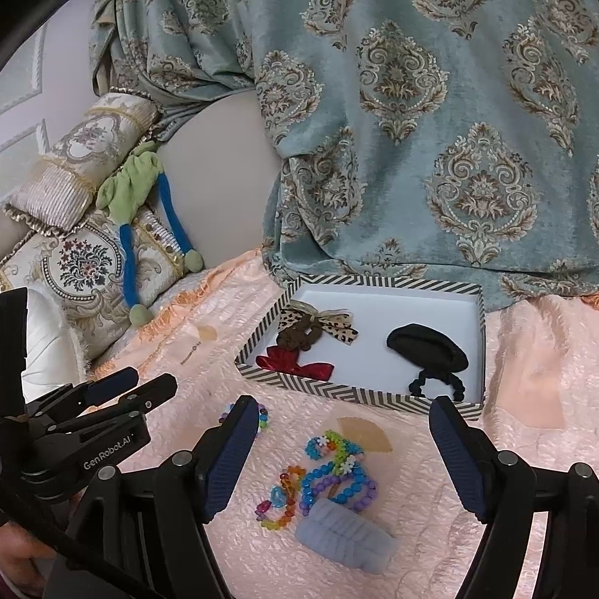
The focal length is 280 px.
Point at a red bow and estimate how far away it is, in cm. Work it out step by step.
Location: (282, 361)
Opposite edges: (262, 355), (332, 370)
Span in pixels = √((332 - 262)² + (370 - 355)²) = 72 px
Real span ≈ 9.9 cm
Distance from the camera = focal length × real span / span in pixels = 280 × 9.9 / 72 = 38.5 cm
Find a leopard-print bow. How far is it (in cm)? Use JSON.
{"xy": [336, 323], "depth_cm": 42.5}
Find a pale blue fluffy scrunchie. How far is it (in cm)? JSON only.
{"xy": [333, 531], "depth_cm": 19.0}
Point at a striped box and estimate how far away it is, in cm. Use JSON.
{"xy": [297, 383], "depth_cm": 35.3}
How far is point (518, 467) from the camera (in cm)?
6.3
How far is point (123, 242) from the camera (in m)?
0.639
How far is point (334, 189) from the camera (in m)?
0.546
